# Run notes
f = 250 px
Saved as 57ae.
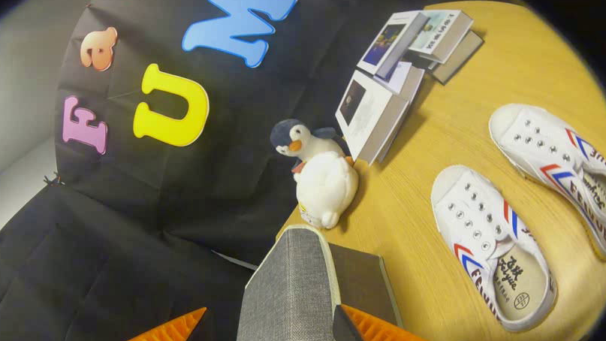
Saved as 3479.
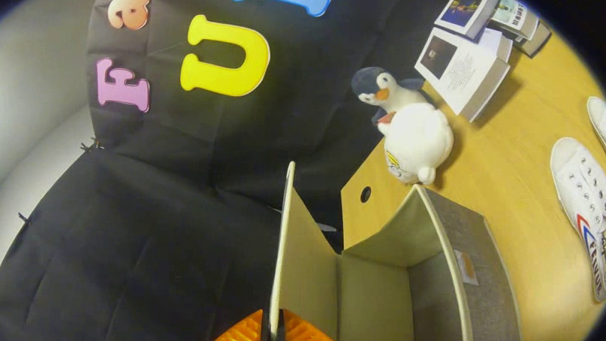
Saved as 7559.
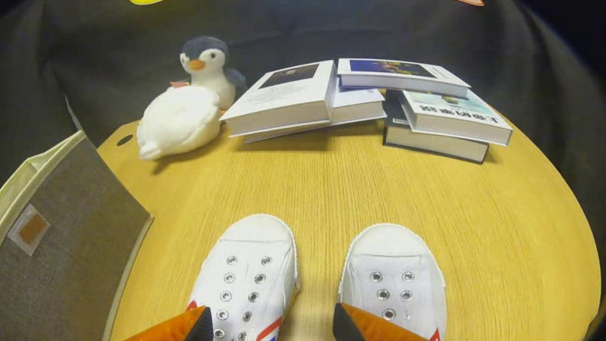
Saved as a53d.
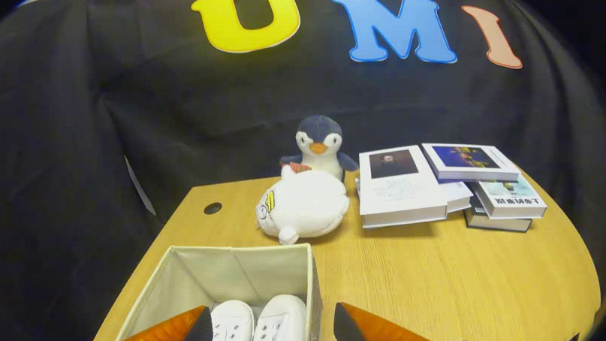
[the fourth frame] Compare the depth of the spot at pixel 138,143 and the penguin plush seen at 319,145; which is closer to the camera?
The penguin plush seen at 319,145 is closer.

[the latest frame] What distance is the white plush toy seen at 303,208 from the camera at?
Its depth is about 17.7 inches.

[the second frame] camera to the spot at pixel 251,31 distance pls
Depth: 24.8 inches.

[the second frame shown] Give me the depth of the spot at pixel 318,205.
About 42.6 inches.

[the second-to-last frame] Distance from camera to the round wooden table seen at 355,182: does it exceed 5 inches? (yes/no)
yes

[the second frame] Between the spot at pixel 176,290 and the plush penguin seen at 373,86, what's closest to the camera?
The nearer one is the plush penguin seen at 373,86.

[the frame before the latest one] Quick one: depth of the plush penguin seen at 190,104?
Approximately 15.2 inches.

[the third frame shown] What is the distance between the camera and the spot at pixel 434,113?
12.1 inches.

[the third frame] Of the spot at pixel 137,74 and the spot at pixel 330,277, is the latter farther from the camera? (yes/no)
no

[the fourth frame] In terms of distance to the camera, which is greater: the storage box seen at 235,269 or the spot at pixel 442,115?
That's the spot at pixel 442,115.

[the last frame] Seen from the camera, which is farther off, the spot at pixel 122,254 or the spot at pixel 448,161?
It would be the spot at pixel 122,254.

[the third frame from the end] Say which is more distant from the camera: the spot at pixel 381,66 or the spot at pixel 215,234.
I think the spot at pixel 215,234.

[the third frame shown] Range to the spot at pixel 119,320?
Estimated at 6.9 inches.

